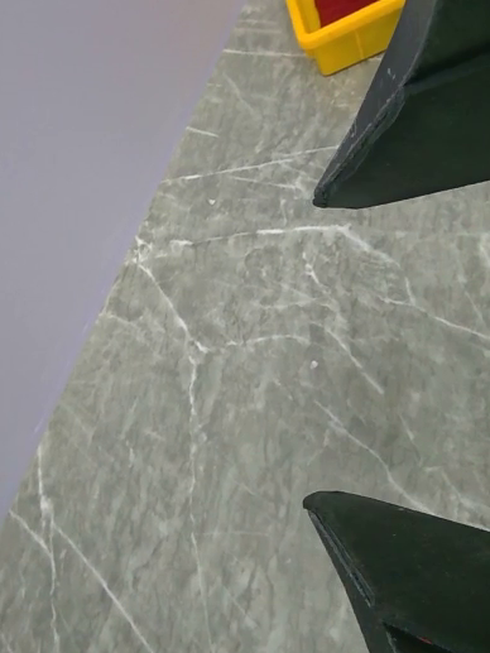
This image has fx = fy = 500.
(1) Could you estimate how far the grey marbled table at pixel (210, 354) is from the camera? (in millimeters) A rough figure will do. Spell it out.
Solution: four hundred eighty-seven millimetres
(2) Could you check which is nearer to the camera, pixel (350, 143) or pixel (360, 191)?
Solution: pixel (350, 143)
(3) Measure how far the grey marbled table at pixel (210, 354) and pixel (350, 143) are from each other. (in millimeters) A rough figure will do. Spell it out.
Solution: three hundred eighty-seven millimetres
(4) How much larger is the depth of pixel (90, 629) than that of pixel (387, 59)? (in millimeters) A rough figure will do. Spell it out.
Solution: three hundred twenty-one millimetres
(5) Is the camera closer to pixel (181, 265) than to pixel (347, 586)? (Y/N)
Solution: N
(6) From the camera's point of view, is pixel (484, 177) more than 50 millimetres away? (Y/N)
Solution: Y
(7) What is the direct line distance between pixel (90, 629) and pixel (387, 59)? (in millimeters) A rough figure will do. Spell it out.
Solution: four hundred sixty-eight millimetres
